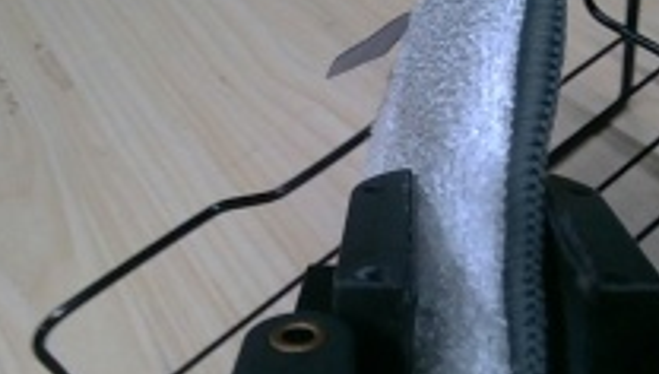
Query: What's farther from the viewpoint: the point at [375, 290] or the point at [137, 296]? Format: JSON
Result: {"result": "point at [137, 296]"}
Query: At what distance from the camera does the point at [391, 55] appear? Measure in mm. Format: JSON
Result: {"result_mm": 282}
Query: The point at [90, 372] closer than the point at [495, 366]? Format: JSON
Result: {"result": false}
